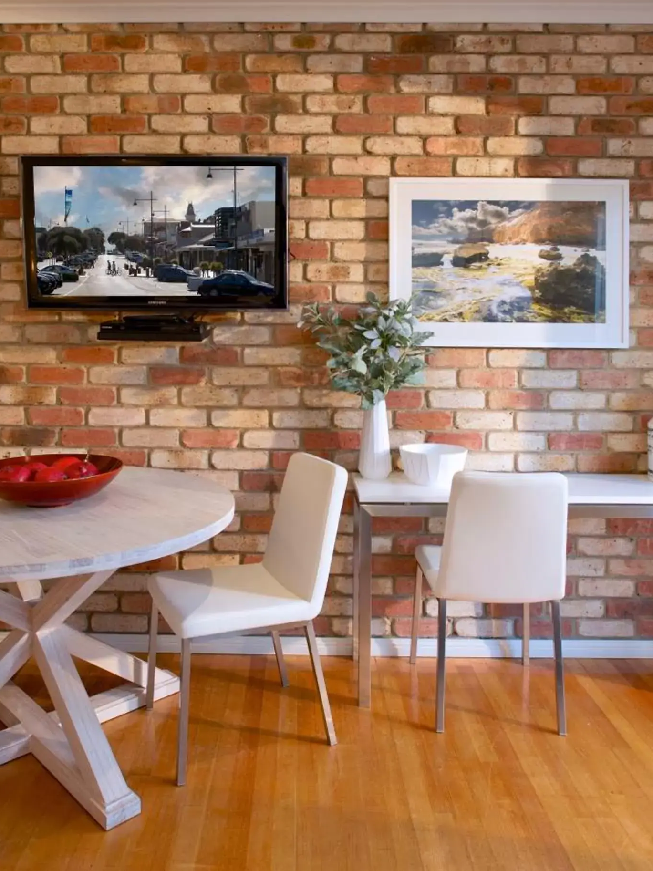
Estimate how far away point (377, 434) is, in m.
2.81
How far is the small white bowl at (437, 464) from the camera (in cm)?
270.1
